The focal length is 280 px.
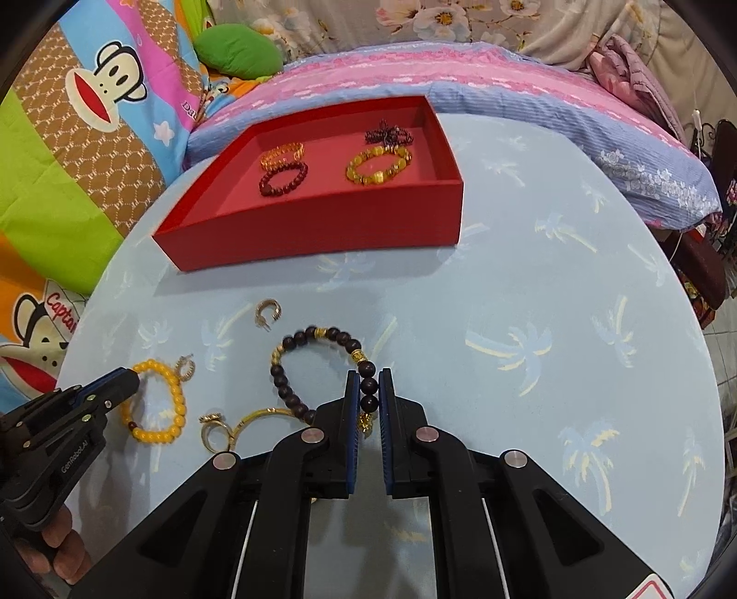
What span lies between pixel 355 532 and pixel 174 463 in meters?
0.120

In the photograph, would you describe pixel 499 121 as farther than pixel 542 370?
Yes

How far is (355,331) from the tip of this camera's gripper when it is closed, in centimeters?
4.3

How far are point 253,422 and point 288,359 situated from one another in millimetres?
43

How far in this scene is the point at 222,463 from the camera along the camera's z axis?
0.062 m

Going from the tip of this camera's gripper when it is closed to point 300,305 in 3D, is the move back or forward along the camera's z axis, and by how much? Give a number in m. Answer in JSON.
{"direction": "forward", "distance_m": 0.051}

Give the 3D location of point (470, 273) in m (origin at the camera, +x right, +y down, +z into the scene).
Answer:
(0.063, -0.023, 0.173)

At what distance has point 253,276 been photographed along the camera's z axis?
0.202 meters

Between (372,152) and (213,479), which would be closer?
(213,479)

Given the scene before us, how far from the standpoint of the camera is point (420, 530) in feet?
0.326

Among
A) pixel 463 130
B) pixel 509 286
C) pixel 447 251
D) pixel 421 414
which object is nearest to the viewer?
pixel 421 414

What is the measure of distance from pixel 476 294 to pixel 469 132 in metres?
0.257

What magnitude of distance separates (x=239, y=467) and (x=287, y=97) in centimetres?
59.5

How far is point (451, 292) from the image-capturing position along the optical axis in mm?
167

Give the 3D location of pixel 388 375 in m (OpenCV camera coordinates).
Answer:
(0.007, 0.027, 0.116)

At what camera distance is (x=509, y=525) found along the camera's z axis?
0.050m

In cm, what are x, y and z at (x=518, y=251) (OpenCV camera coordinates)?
(10.3, -4.0, 17.6)

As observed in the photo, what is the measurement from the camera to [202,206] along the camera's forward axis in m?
0.245

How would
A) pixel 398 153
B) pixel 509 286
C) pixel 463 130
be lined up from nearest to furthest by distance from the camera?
pixel 509 286
pixel 398 153
pixel 463 130

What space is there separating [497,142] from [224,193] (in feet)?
1.067

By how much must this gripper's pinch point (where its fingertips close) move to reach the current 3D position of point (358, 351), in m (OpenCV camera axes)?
(-0.007, -0.015, 0.016)

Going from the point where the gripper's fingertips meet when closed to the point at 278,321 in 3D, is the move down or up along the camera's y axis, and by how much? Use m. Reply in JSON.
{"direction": "up", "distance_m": 0.029}

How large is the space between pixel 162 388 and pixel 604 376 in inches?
11.31

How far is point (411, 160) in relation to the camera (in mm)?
263

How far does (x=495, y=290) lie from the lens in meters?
0.163

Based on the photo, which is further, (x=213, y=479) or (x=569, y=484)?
(x=569, y=484)

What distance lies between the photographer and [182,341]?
7.10 inches
